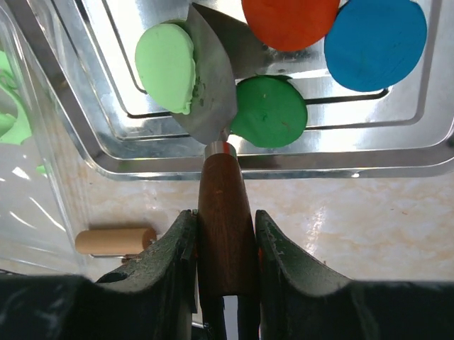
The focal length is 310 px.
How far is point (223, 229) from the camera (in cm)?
11.9
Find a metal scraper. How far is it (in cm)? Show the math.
Pixel: (209, 99)
Edge pixels: (200, 142), (216, 34)
Apparent span = √((216 − 200)² + (142 − 34)²) = 109 px
Actual span ≈ 8.0 cm
Depth = focal length × actual span ÷ apparent span = 310 × 8.0 ÷ 109 = 22.8 cm
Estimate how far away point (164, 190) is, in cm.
32.9
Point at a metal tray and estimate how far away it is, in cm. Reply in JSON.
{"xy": [390, 152], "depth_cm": 24.1}
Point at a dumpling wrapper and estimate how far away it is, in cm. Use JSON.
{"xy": [167, 67], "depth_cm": 22.0}
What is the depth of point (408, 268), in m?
0.315
